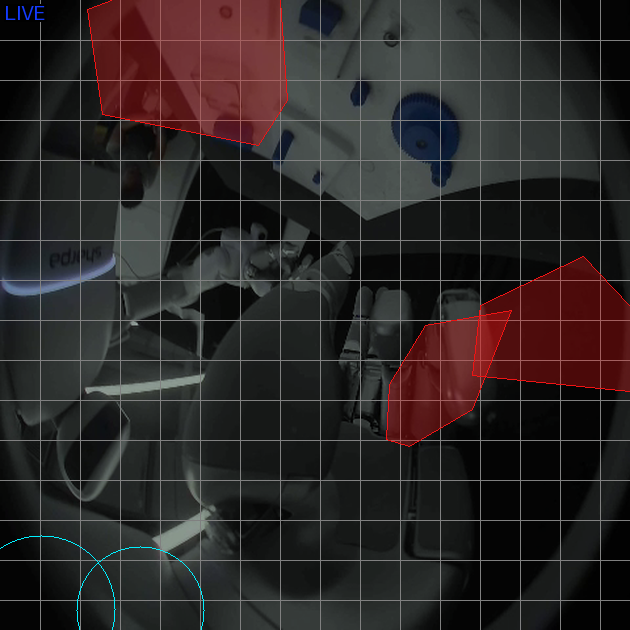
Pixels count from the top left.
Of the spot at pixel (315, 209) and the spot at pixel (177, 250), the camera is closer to the spot at pixel (315, 209).
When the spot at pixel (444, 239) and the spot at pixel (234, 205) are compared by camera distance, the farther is the spot at pixel (234, 205).
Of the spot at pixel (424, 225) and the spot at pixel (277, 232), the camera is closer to the spot at pixel (424, 225).
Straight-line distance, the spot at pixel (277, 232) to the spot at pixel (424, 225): 1.25 metres.
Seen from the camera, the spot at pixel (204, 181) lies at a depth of 1.25 metres.
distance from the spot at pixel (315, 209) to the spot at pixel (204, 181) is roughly 1.47 metres
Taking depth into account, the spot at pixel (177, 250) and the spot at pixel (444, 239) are 1.75 metres apart.
